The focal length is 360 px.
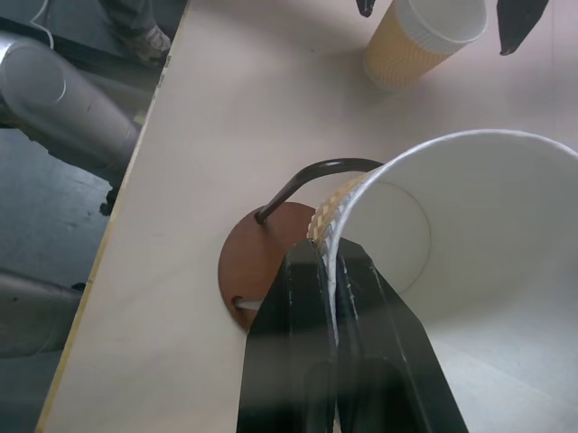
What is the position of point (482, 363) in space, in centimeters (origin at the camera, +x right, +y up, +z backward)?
(6.7, -4.9, -11.9)

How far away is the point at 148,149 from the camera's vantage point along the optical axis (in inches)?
10.40

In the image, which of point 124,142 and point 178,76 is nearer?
point 178,76

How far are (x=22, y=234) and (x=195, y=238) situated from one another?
0.880 metres

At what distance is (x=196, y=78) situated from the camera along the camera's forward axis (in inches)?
11.25

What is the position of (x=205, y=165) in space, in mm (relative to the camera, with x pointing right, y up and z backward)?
(-60, 39, -274)

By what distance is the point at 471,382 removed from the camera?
0.115 meters

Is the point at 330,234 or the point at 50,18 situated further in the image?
the point at 50,18

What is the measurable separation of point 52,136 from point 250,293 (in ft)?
0.908

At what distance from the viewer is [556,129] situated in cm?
39.8

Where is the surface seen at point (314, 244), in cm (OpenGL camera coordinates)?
(0.7, -0.6, -8.3)

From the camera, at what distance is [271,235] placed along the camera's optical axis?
0.885 feet

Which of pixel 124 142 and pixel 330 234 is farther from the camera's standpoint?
pixel 124 142

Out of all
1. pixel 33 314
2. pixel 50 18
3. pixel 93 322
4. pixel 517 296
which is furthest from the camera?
pixel 50 18

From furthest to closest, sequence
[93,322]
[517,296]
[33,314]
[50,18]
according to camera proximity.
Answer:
[50,18], [33,314], [93,322], [517,296]

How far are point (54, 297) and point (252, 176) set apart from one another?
0.298m

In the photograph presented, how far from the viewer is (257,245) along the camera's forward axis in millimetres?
266

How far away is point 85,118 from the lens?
373 mm

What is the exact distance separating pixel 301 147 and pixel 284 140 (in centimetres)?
1.5

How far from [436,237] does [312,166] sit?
2.51 inches

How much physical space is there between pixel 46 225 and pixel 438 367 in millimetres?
1086

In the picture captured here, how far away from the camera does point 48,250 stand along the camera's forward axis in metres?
0.920

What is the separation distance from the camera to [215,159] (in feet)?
0.909
